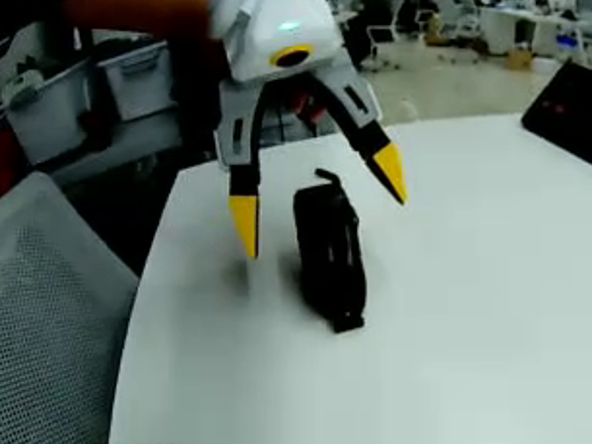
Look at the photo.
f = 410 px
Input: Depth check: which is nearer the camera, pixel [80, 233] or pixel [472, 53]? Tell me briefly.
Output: Should be pixel [80, 233].
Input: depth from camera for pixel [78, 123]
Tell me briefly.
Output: 4.1 ft or so.
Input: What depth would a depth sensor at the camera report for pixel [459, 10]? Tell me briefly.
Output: It's roughly 12.8 ft from the lens.
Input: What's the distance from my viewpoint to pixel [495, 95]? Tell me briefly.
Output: Roughly 9.0 ft from the viewpoint.
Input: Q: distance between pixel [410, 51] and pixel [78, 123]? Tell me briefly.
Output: About 12.0 ft, straight-line.
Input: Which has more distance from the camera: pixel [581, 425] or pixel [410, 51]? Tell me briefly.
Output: Pixel [410, 51], by depth.
